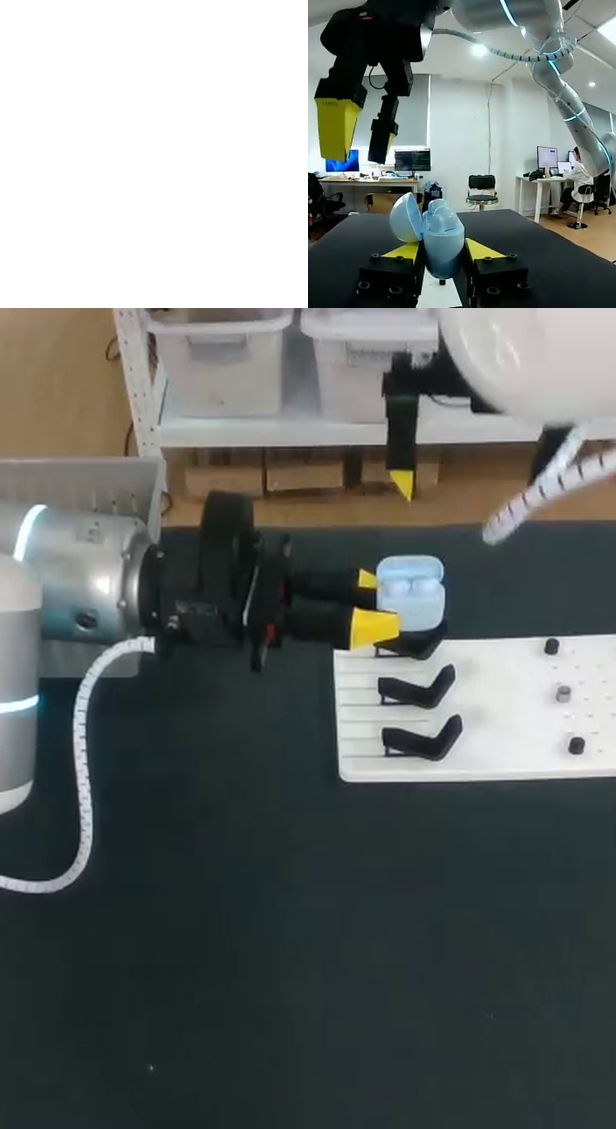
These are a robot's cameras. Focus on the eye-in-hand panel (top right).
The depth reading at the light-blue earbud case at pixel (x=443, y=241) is 9 cm.
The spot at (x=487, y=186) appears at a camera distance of 209 cm.
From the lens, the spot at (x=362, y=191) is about 245 cm away.
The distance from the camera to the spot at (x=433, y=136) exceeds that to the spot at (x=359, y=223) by 234 cm.
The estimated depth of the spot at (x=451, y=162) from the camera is 290 cm.
